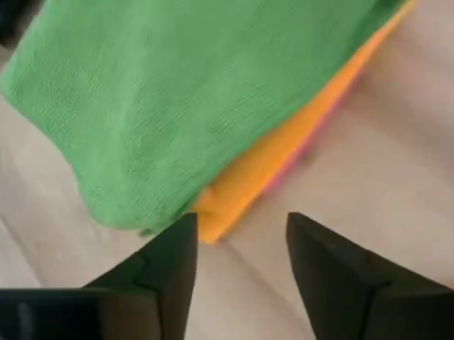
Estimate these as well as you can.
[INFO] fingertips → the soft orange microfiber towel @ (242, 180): 2.9 inches
